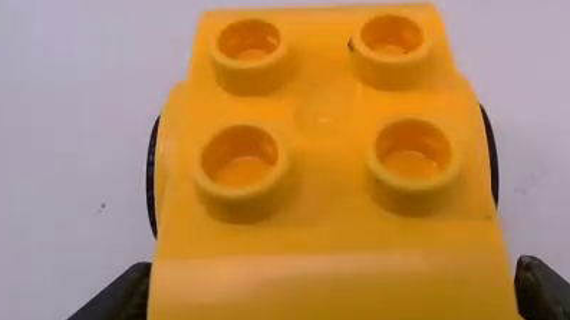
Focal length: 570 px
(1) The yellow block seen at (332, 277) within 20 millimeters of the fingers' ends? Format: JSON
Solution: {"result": false}
